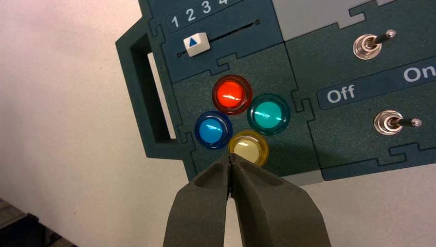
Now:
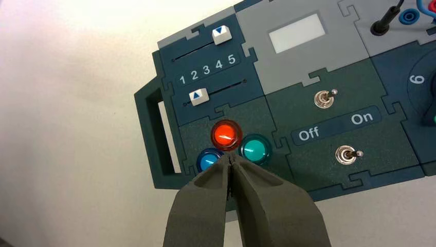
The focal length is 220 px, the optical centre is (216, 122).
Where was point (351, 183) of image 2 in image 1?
[391, 158]
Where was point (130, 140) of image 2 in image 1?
[120, 99]
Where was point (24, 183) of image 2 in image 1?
[14, 145]
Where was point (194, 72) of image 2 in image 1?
[190, 11]
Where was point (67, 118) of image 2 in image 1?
[48, 74]
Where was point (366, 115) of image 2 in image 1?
[426, 69]
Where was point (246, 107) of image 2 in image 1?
[258, 58]
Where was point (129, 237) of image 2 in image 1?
[127, 202]
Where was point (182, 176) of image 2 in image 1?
[178, 145]
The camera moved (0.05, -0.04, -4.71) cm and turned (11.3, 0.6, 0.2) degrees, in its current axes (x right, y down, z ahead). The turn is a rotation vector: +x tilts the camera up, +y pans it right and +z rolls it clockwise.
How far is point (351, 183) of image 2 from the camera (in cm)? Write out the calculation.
Match in image 1: (391, 158)
Lens distortion: small
Without the rotation = (391, 158) rotated by (-11.3, -0.6, -0.2) degrees = (397, 203)
Disparity in x = 397 - 351 = 46 px
Pixels from centre = 397 - 216 = 181 px
Depth = (focal length * move right - pixels from centre * move ahead) / disparity = (220 * 0.05 - 181 * (-4.71)) / 46 = (11 - (-852.51)) / 46 = 863.51 / 46 = 18.8 cm
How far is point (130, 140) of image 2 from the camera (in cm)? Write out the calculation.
Match in image 1: (120, 99)
Lens distortion: small
Without the rotation = (120, 99) rotated by (-11.3, -0.6, -0.2) degrees = (117, 143)
Disparity in x = 117 - 130 = -13 px
Pixels from centre = 117 - 216 = -99 px
Depth = (focal length * move right - pixels from centre * move ahead) / disparity = (220 * 0.05 - (-99) * (-4.71)) / (-13) = (11 - 466.29) / (-13) = -455.29 / (-13) = 35.0 cm
